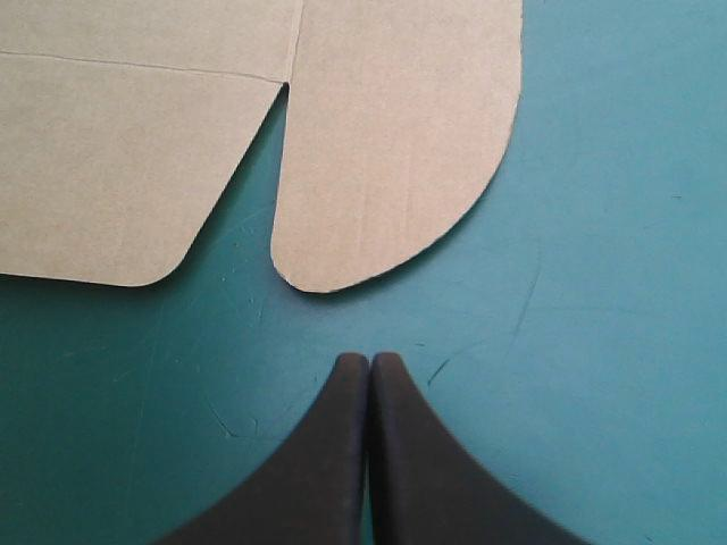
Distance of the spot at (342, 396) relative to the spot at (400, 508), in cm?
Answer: 3.1 centimeters
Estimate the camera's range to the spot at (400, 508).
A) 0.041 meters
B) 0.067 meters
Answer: B
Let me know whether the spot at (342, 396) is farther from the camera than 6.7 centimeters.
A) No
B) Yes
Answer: B
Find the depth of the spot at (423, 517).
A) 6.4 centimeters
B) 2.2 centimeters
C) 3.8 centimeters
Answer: A
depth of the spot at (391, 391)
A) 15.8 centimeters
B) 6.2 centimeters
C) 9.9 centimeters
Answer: C
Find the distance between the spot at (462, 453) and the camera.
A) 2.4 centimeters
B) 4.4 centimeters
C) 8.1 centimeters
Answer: C
